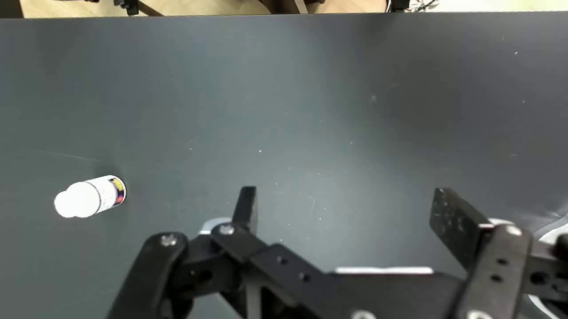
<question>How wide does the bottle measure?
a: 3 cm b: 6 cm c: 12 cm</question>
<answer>b: 6 cm</answer>
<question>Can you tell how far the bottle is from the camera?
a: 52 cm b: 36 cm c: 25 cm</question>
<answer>a: 52 cm</answer>
